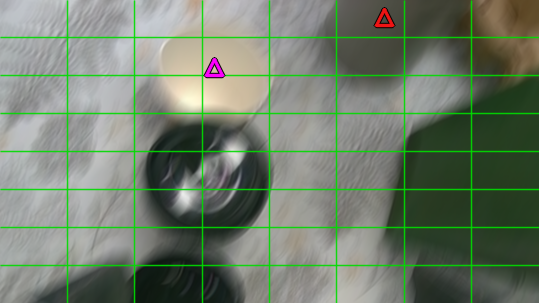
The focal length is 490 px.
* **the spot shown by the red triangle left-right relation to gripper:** right
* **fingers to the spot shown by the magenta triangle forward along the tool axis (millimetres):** 284
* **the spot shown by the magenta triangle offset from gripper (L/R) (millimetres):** left by 54
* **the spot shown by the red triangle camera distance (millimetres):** 404
